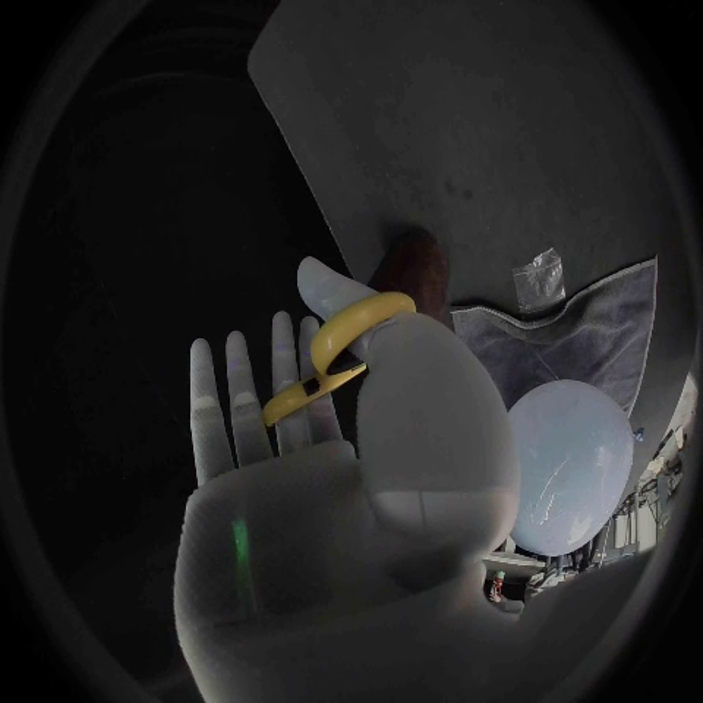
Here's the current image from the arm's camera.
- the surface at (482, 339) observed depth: 23.9 cm.
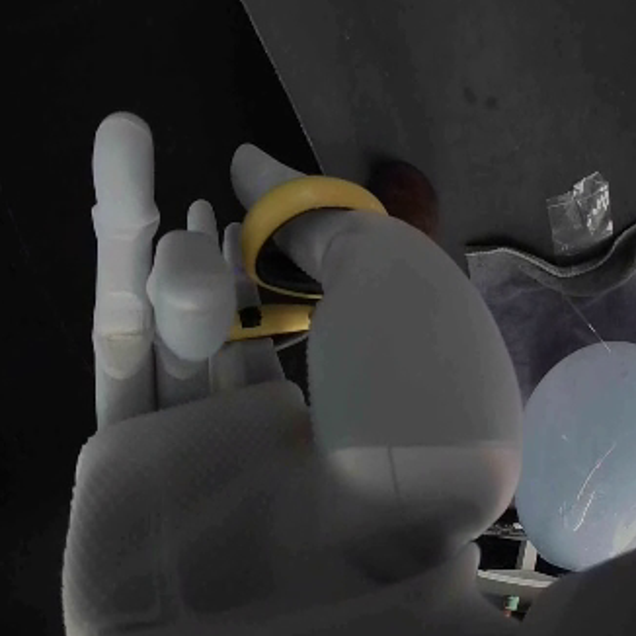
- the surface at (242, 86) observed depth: 23.3 cm.
